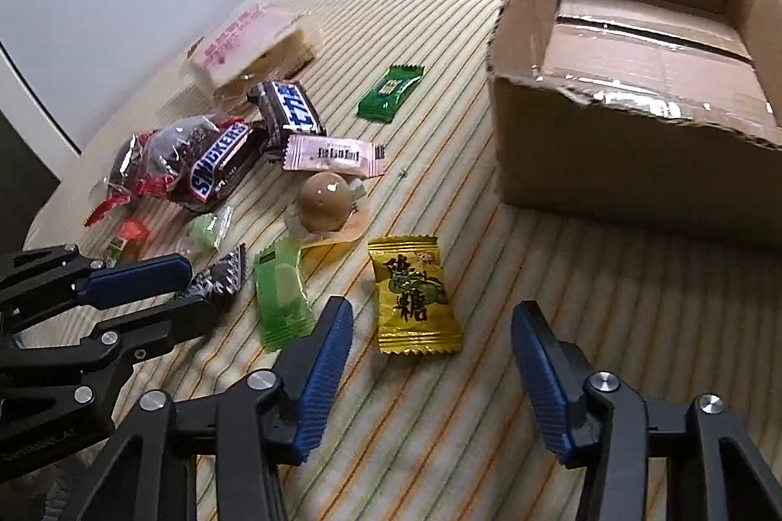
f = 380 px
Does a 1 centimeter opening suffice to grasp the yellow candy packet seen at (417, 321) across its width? Nope
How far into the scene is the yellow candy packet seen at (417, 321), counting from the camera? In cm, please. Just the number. 12.5
